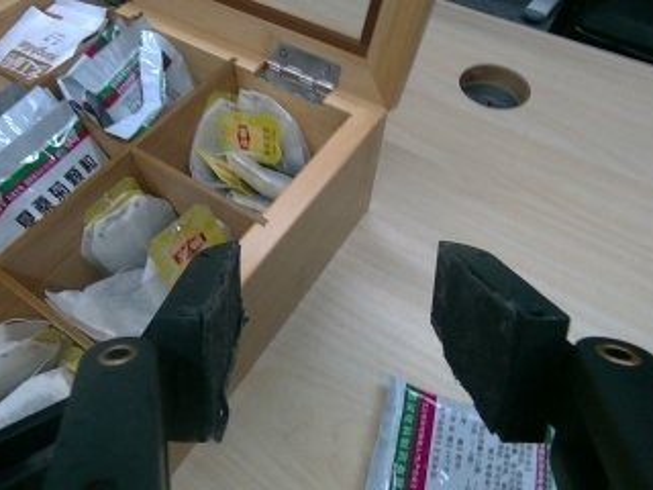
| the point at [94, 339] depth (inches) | 5.8 |
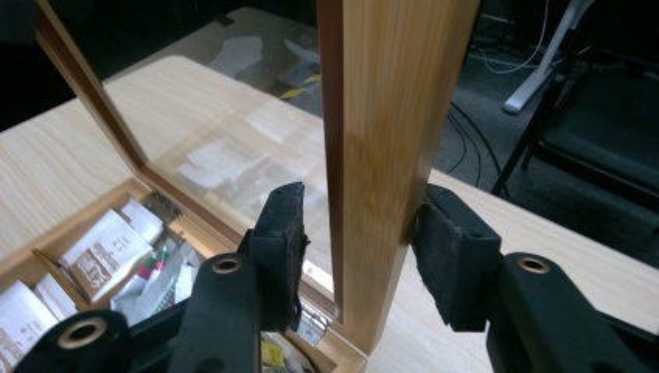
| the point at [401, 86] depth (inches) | 2.4 |
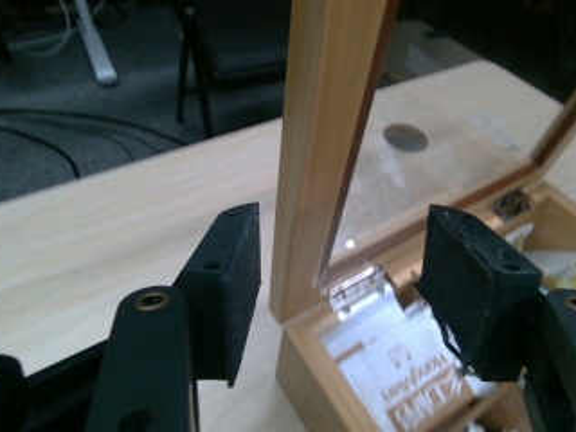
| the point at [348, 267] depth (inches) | 8.0 |
